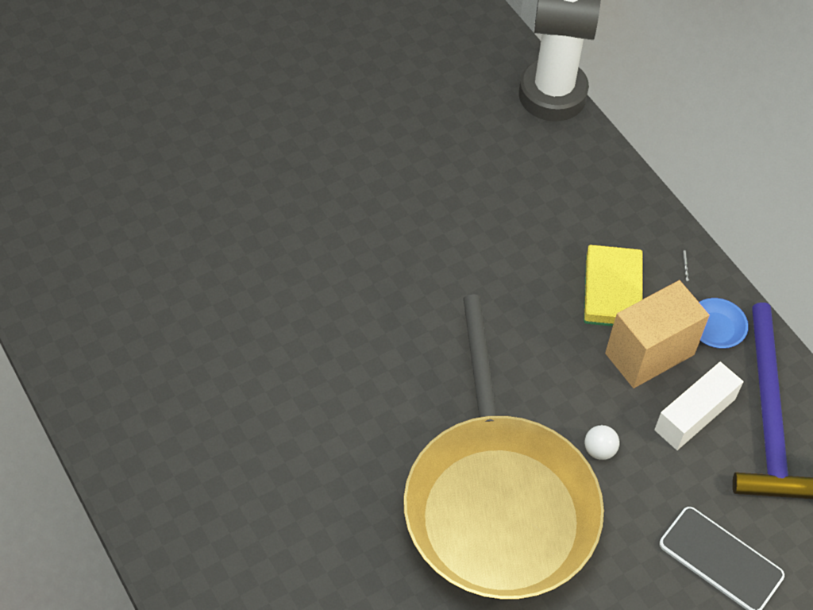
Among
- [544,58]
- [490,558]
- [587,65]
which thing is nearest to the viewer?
[490,558]

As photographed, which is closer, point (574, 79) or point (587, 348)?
point (587, 348)

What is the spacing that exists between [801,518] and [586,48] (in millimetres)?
1721

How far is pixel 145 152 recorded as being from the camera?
200.1cm

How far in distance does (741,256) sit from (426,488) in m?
1.400

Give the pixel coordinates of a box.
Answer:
[656,333]

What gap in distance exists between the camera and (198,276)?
6.184 feet

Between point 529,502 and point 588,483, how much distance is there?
7.8 centimetres

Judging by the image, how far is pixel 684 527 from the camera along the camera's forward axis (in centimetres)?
169.1

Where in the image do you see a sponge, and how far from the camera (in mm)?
(611, 283), 1866 mm

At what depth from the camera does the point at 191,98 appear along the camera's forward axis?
2.060 meters

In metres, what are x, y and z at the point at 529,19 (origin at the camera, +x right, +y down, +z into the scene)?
(0.270, -0.629, 3.051)

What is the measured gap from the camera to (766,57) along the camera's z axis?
3204 mm

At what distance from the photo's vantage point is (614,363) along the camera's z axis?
71.83 inches

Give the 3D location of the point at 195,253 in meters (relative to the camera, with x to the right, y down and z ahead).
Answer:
(-0.290, -0.070, 1.905)

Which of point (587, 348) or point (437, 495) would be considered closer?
point (437, 495)

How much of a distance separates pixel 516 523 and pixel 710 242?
1.711 feet

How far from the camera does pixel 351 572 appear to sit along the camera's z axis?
1656 millimetres

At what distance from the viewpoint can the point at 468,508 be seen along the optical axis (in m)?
1.701
